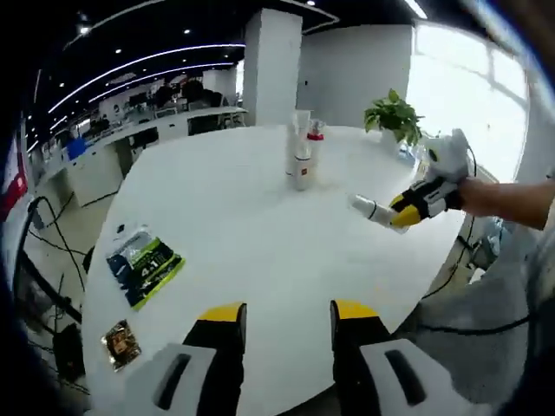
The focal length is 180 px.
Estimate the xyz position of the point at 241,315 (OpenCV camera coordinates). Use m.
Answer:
(-0.025, 0.053, 0.090)

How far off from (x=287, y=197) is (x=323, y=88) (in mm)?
3289

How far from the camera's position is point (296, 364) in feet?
0.509

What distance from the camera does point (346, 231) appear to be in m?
0.333

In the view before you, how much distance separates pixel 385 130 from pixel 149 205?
1166 millimetres

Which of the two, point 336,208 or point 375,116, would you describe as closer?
point 336,208

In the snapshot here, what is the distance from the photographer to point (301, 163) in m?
0.388

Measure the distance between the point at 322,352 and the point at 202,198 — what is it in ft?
1.228

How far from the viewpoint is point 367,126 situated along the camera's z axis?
103.2cm

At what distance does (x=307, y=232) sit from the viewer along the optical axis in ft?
1.062

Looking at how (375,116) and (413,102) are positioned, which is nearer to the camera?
(375,116)

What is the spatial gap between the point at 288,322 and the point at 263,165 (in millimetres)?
451

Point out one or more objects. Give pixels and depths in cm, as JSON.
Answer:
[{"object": "potted plant", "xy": [395, 117], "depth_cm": 78.3}]

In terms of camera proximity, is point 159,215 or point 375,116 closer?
point 159,215

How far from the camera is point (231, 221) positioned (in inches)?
13.09

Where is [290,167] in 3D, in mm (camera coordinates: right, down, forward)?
(12, -120, 414)

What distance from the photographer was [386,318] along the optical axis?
199 mm

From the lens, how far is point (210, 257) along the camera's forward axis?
0.860 feet
